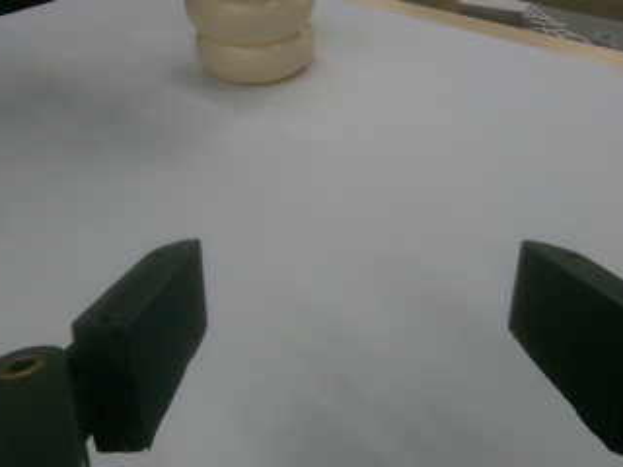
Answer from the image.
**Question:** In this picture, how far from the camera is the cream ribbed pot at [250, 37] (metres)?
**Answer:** I'd say 0.318m.

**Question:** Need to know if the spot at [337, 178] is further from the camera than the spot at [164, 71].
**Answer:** No

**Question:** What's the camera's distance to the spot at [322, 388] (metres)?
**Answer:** Its depth is about 0.172m.

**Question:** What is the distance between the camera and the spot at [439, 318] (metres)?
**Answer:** The depth is 0.192m.

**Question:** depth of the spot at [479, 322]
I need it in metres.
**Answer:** Estimated at 0.190m.

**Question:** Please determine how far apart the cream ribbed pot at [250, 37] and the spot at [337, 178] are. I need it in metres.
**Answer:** Just about 0.140m.

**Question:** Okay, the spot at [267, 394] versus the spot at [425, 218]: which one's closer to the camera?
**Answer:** I'd say the spot at [267, 394].

